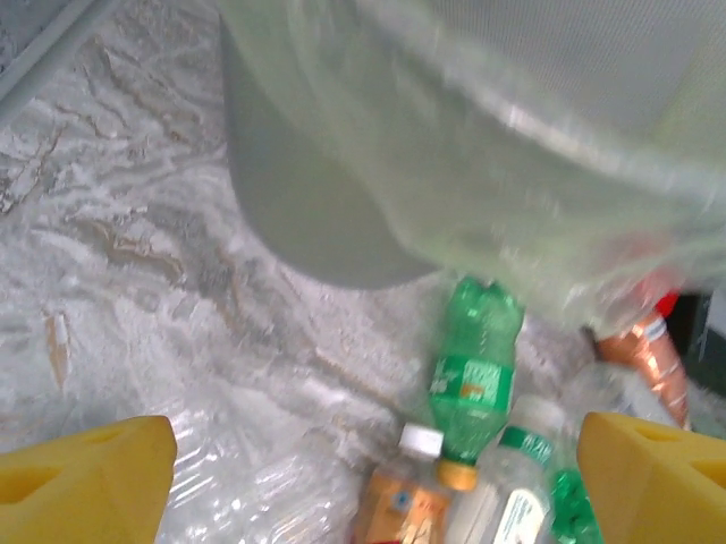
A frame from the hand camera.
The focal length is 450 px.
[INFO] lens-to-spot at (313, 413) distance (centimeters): 34.2
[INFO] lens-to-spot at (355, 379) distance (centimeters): 35.8
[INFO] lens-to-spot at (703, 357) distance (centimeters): 42.8
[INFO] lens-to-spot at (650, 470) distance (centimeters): 7.0
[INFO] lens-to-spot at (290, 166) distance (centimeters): 18.7
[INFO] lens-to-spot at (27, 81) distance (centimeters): 33.2
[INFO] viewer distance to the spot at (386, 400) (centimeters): 36.2
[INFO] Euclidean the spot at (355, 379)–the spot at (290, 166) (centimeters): 21.6
